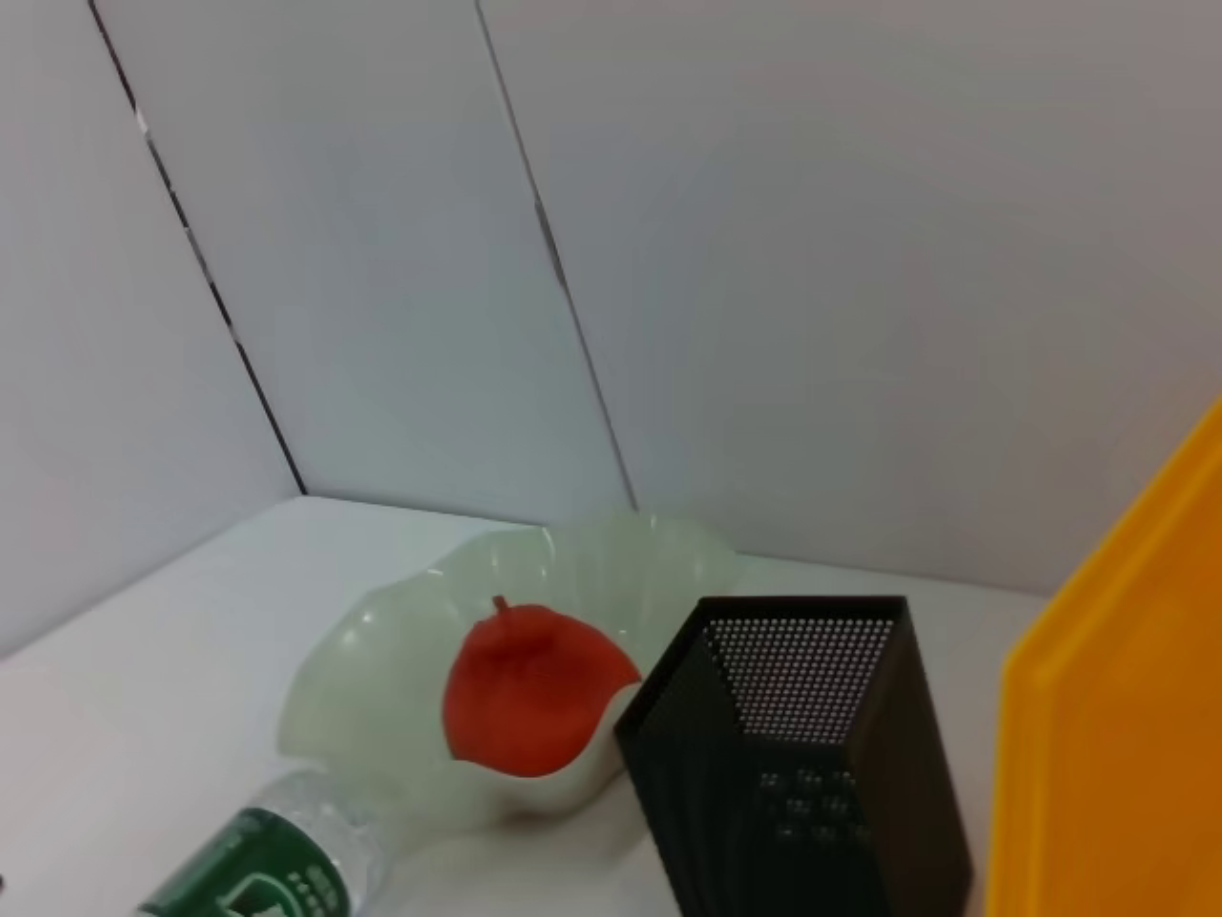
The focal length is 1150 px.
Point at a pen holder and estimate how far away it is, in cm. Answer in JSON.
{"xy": [802, 763], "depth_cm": 31.1}
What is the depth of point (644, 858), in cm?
44.5
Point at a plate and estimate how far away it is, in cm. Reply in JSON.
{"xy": [382, 669], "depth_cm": 57.0}
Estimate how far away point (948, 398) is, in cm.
50.8
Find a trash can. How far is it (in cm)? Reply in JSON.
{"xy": [1129, 726], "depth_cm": 32.1}
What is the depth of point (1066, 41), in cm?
40.7
